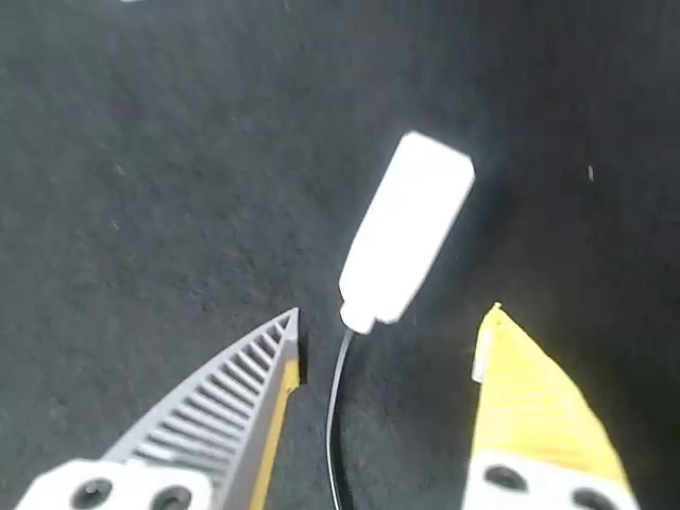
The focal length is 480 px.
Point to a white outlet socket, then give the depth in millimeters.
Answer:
(410, 227), 134 millimeters

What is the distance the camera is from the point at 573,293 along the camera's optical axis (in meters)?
0.155

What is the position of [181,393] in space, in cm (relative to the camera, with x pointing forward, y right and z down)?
(9.3, -2.8, 2.8)

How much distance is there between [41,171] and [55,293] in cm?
4.4

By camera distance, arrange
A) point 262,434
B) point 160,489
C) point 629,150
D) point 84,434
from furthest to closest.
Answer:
point 84,434
point 629,150
point 262,434
point 160,489

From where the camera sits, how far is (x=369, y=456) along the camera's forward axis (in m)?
0.164

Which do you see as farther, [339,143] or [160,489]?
[339,143]

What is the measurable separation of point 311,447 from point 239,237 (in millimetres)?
76

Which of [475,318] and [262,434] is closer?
[262,434]

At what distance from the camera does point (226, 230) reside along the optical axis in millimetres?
165

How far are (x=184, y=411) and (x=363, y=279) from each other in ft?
0.214

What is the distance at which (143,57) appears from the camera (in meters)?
0.165

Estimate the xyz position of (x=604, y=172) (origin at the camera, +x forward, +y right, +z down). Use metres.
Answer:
(0.152, 0.086, -0.024)

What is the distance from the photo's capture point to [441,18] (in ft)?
0.506

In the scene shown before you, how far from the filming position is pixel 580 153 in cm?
15.2

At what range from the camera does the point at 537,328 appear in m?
0.156

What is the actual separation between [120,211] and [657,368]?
184 millimetres

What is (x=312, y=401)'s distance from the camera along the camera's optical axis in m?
0.165
